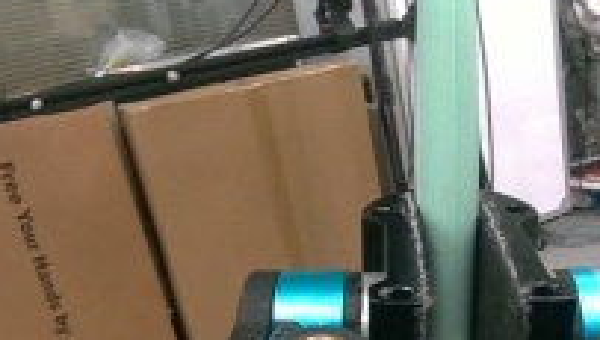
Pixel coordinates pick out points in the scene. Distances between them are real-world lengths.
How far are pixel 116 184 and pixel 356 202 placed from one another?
29.71 inches

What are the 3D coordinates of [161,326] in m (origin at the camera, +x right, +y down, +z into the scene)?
(-0.436, 0.503, 2.079)

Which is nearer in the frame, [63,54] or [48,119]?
[48,119]

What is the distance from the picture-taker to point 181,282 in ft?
6.570

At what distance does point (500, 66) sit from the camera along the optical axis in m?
2.305

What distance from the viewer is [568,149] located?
2.774 meters

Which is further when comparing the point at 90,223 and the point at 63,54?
the point at 63,54

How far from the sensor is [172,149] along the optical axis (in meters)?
1.942

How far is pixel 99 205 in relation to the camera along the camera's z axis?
6.423 ft

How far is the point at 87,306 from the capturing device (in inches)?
78.05

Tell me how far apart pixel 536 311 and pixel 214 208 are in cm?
195.3

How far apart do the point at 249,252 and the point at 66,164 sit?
1.929ft

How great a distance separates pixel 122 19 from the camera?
2.817 metres

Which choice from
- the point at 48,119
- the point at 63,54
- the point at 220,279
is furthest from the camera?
the point at 63,54

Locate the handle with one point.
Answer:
(447, 167)

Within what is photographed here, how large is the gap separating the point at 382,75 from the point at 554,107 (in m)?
1.280

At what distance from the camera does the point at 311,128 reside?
82.00 inches

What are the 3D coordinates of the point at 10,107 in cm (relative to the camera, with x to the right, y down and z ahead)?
(-50.3, -10.5, 120.9)
